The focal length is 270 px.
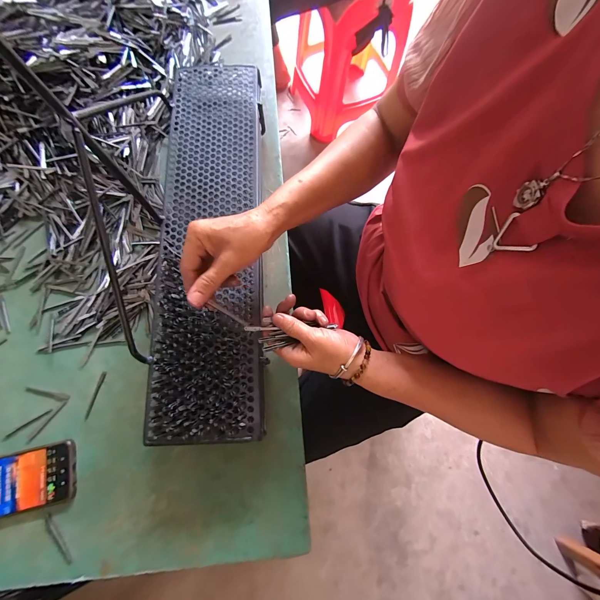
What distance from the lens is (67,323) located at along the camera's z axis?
1.378ft

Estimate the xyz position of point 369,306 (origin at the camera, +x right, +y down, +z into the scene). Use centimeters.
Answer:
(10.7, 1.0, 41.4)

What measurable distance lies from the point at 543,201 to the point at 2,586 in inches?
27.71

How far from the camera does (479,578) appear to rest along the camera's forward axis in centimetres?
88.1

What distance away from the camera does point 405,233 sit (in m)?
0.280

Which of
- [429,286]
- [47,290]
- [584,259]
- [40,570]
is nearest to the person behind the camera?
[584,259]

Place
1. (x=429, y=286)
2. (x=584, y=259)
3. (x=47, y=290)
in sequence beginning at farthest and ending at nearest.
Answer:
(x=47, y=290) → (x=429, y=286) → (x=584, y=259)

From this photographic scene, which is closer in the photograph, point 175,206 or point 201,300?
point 201,300

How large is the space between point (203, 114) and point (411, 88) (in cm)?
35.1

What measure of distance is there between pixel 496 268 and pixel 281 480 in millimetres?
366

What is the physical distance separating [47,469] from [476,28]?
650 mm

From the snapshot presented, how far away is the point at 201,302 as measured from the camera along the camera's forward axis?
279 millimetres

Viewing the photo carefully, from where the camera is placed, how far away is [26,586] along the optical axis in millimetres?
342

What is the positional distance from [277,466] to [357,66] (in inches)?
69.65

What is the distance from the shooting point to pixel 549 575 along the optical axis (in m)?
0.905

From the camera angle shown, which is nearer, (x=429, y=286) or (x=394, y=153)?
(x=429, y=286)

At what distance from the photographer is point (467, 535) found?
91.1 centimetres

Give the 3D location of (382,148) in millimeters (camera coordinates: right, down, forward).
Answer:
(106, -194, 346)

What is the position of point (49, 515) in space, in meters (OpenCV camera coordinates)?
(-0.336, 0.289, 0.362)

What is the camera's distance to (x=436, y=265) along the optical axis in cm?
25.5

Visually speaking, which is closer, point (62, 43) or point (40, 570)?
point (40, 570)

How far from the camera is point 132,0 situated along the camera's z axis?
1.787ft

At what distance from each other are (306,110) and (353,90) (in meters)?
0.360
